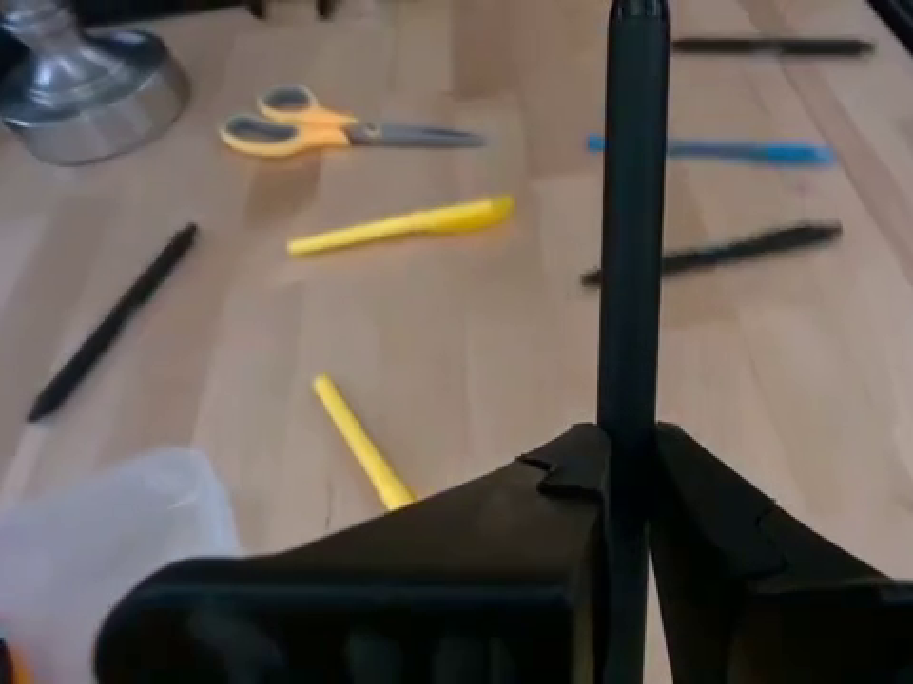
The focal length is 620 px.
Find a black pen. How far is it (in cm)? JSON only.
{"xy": [73, 371], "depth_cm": 33.3}
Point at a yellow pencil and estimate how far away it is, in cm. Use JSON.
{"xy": [390, 487], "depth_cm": 27.6}
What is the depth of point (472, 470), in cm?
28.6
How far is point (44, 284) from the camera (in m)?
0.382
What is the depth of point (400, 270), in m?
0.361
